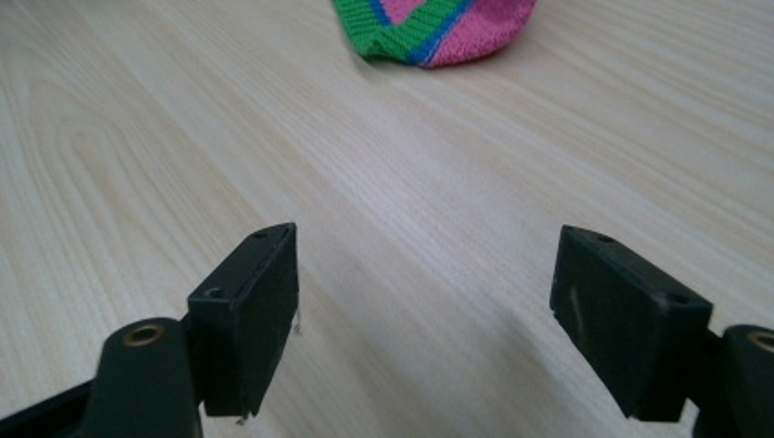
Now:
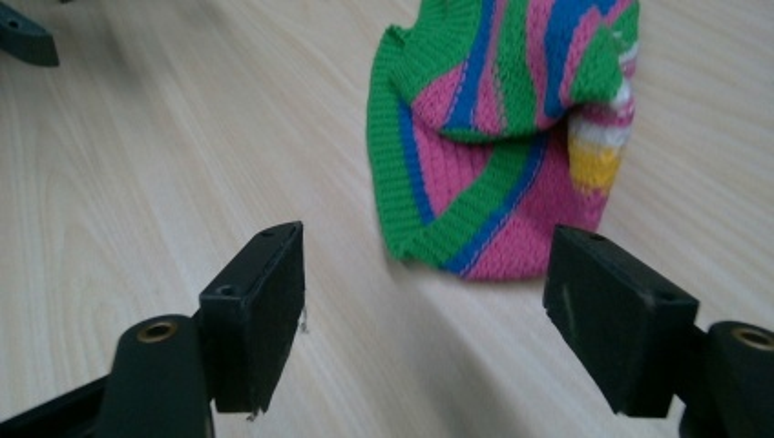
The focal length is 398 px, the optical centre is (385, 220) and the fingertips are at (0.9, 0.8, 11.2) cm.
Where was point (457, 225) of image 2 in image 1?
[417, 27]
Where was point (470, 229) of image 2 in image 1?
[429, 28]
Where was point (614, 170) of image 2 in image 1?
out of view
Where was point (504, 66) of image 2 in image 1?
out of view
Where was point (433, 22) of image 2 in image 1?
out of view
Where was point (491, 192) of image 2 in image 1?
[446, 3]
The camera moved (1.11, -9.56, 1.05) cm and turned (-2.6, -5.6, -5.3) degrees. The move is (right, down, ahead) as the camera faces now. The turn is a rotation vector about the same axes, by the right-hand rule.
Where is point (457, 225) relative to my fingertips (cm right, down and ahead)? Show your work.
Match in image 1: (417, 27)
Lens distortion: small
Corrected for the turn = (417, 27) rotated by (2.6, 5.6, 5.3) degrees = (477, 7)
Disparity in y = 7 - 225 = -218 px
Pixels from centre = 7 - 220 = -213 px
Depth = (focal length · move down - pixels from centre · move ahead) / disparity = (398 · (-9.56) - (-213) · 1.05) / (-218) = (-3804.88 - (-223.65)) / (-218) = -3581.23 / (-218) = 16.4 cm
Right of the camera = (x - centre x) · depth / focal length = (457 - 385) · 16.4 / 398 = 3.0 cm
Down from the camera = (y - centre y) · depth / focal length = (225 - 220) · 16.4 / 398 = 0.2 cm
From the fingertips = (right, down, depth) - fingertips = (3.0, 0.2, 16.4) - (0.9, 0.8, 11.2) = (2.1, -0.6, 5.2) cm
Between the fingers? no
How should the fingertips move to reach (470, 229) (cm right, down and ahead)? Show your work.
Match in image 1: (429, 28)
Lens distortion: small
Corrected for the turn = (429, 28) rotated by (2.6, 5.6, 5.3) degrees = (490, 8)
Disparity in y = 8 - 229 = -221 px
Pixels from centre = 8 - 220 = -212 px
Depth = (focal length · move down - pixels from centre · move ahead) / disparity = (398 · (-9.56) - (-212) · 1.05) / (-221) = (-3804.88 - (-222.6)) / (-221) = -3582.28 / (-221) = 16.2 cm
Right of the camera = (x - centre x) · depth / focal length = (470 - 385) · 16.2 / 398 = 3.5 cm
Down from the camera = (y - centre y) · depth / focal length = (229 - 220) · 16.2 / 398 = 0.4 cm
From the fingertips = (right, down, depth) - fingertips = (3.5, 0.4, 16.2) - (0.9, 0.8, 11.2) = (2.6, -0.4, 5.0) cm
Between the fingers? no
